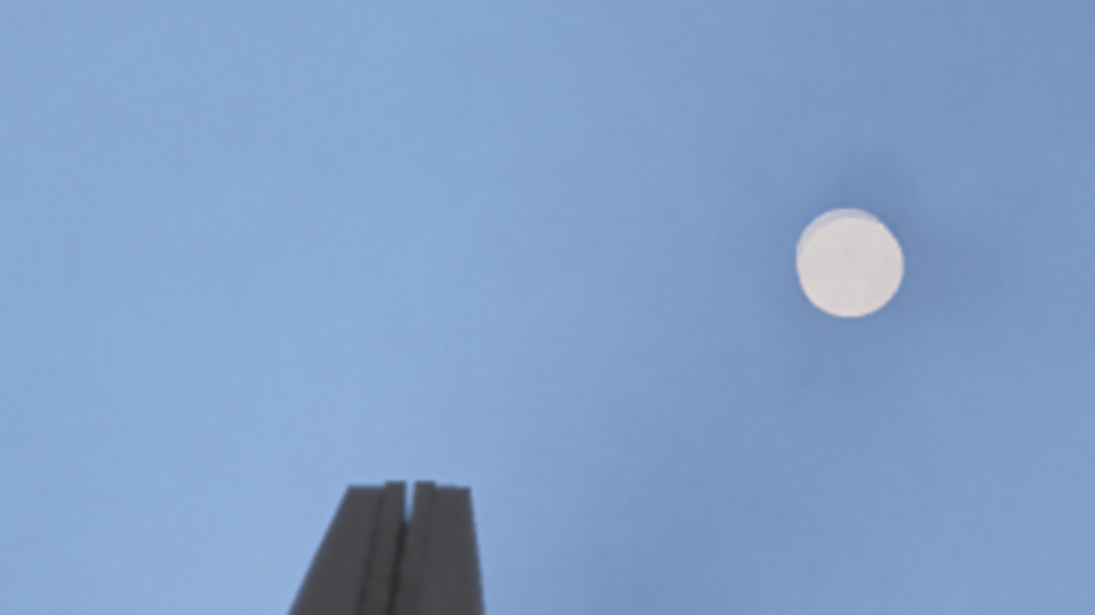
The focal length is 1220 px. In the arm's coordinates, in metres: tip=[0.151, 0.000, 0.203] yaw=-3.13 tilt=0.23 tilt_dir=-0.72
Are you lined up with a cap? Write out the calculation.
Cap: pixel (848, 264)
Spot straight below the gripper: (594, 252)
Offset right in the picture ≈ 0.057 m
Offset up in the picture ≈ 0.002 m
Picture right, in the arm's axes = (cos(yaw), sin(yaw)) = (cos(-3.13), sin(-3.13)) = (-1.000, -0.012)
Picture up, in the arm's axes = (-sin(yaw), cos(yaw)) = (0.012, -1.000)
Move = offset right · picture right + offset up · picture up = 0.057 · (-1.000, -0.012) + 0.002 · (0.012, -1.000) = (-0.057, -0.003) m
New position = tip + move = (0.151, 0.000) + (-0.057, -0.003) = (0.094, -0.003) m
Length of the move = √((-0.057)² + (-0.003)²) = 0.057 m
Lined up (within 0.02 m)? 0.057 ≥ 0.02, so no
